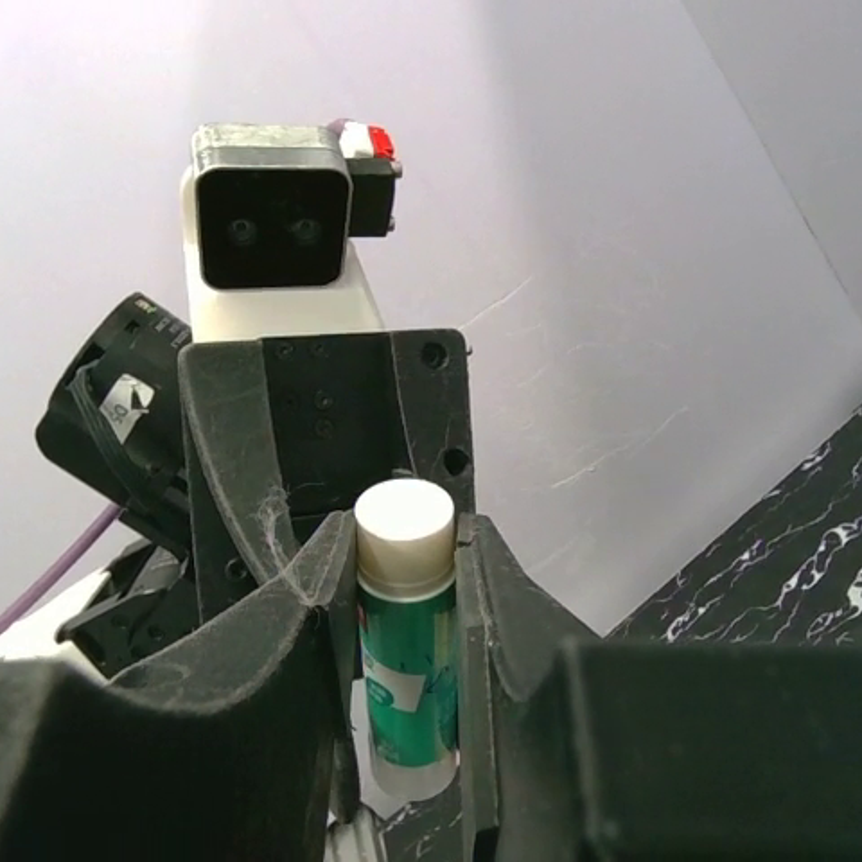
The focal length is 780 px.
Q1. how far is the green glue stick located at (403, 510) away from the gripper tips
In mm, please. Answer in a sentence.
A1. That's about 22 millimeters.

